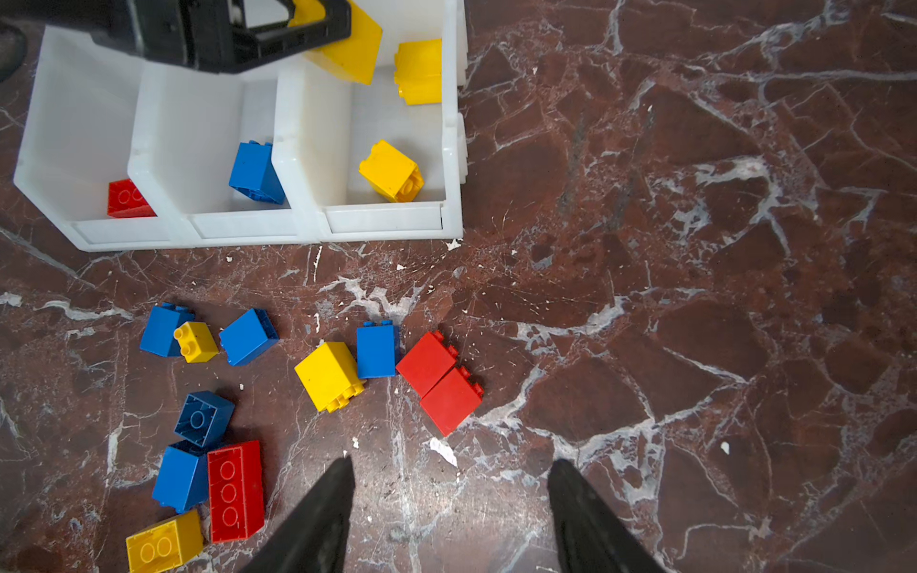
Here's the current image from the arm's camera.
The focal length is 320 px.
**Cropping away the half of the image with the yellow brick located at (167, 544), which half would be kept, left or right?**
Right

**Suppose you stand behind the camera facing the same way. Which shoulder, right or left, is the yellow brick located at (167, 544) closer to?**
Left

